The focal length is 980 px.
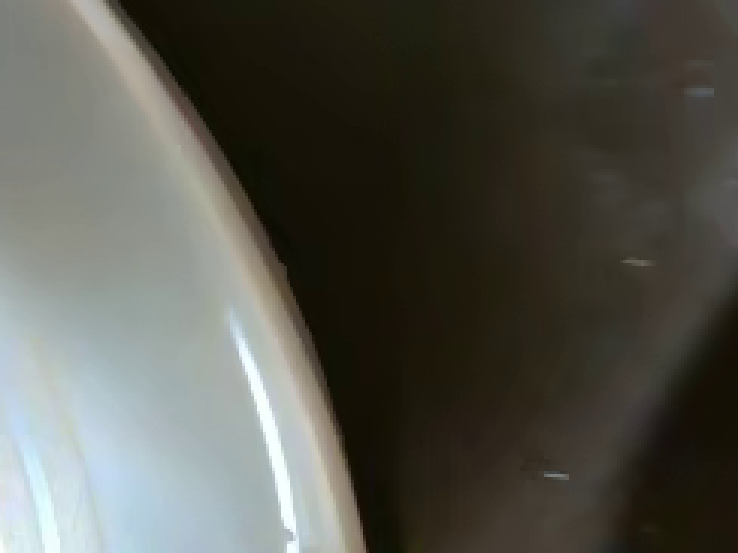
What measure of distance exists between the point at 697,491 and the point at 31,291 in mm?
65

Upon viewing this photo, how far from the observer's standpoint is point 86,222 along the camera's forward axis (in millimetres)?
91

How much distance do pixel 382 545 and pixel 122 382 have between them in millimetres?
31

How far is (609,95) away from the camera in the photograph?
80 mm

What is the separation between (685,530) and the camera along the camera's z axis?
90 millimetres

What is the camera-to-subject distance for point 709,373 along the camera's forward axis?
3.37 inches

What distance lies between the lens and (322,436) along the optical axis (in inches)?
3.63

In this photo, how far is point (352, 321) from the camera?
0.301 feet

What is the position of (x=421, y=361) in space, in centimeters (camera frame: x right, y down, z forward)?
(0.5, 0.8, 9.1)

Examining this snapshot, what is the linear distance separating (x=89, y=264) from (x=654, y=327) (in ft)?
0.170

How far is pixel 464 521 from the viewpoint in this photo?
3.76 inches

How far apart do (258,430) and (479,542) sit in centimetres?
2.4

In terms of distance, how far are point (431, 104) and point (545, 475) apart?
0.036 metres

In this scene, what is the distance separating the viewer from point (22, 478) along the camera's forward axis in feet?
0.330

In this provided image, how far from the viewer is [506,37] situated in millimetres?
81

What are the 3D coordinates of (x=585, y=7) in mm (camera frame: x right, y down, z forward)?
(17, -21, 79)

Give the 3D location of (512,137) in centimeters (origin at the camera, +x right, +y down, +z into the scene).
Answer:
(1.2, -1.2, 8.3)

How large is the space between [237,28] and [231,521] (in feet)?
0.155
